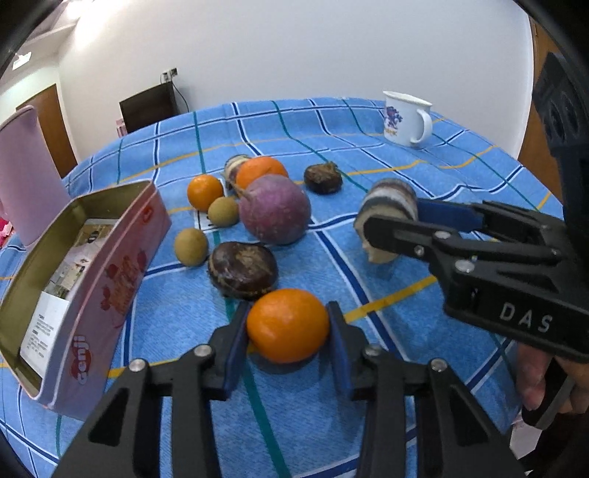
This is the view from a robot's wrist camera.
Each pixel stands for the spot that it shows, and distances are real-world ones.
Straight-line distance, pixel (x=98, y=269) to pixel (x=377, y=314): 0.174 m.
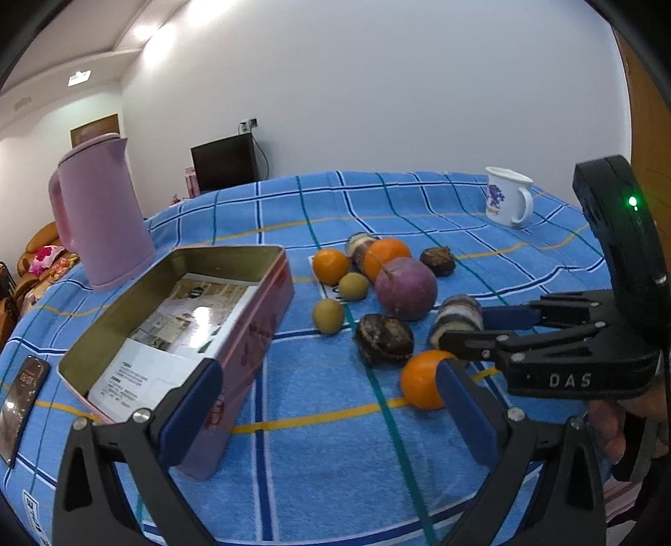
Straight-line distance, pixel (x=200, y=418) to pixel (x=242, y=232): 0.348 m.
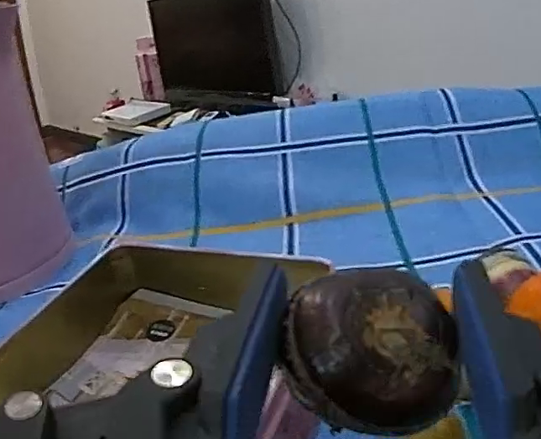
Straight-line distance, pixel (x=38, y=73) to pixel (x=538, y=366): 4.554 m.
